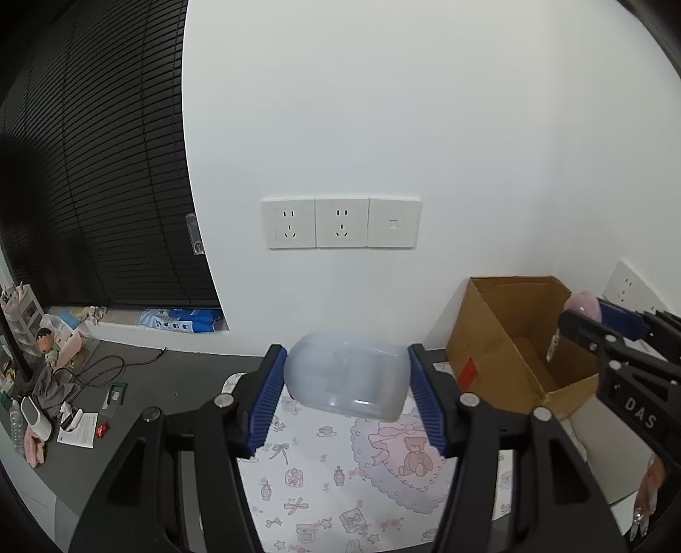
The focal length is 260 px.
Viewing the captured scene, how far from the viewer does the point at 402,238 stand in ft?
1.418

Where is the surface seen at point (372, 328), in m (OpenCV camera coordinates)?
(0.054, 0.101, 0.552)

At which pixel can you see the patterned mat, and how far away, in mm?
[324, 481], 351 mm

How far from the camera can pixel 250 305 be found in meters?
0.496

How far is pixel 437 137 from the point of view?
1.105 ft

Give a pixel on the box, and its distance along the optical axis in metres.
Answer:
[520,341], 0.593 metres

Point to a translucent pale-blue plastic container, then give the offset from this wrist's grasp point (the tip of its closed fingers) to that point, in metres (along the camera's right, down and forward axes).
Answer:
(347, 375), offset (0.001, 0.004, -0.028)

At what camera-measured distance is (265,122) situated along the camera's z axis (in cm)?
31.2

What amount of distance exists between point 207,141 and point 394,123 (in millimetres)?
281

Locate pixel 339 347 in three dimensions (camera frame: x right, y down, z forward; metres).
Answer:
(-0.003, 0.029, 0.110)

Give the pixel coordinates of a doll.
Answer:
(46,341)

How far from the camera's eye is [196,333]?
0.537 metres

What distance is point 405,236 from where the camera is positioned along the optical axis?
1.412 feet

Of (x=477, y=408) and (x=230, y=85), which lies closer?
(x=477, y=408)

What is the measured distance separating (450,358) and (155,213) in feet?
2.373

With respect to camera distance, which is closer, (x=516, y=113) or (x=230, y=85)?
(x=230, y=85)

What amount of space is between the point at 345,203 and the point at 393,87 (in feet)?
0.646

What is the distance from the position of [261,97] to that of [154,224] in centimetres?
33.6

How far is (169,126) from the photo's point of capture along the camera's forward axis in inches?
12.33

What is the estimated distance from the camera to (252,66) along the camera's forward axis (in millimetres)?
256

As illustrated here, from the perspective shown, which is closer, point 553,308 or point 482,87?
point 482,87
